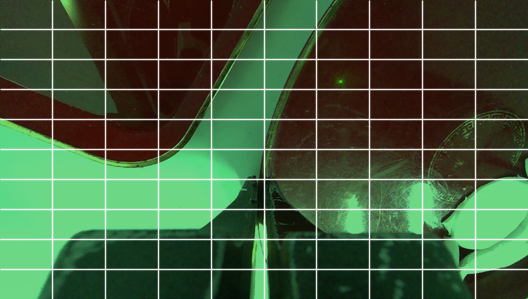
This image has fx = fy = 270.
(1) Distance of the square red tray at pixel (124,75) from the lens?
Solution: 11.8 centimetres
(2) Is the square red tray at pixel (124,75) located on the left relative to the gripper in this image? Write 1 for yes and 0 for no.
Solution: 1
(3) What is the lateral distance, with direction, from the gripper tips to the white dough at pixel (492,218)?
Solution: 15.1 centimetres to the right
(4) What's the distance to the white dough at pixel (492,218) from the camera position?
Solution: 17.5 centimetres
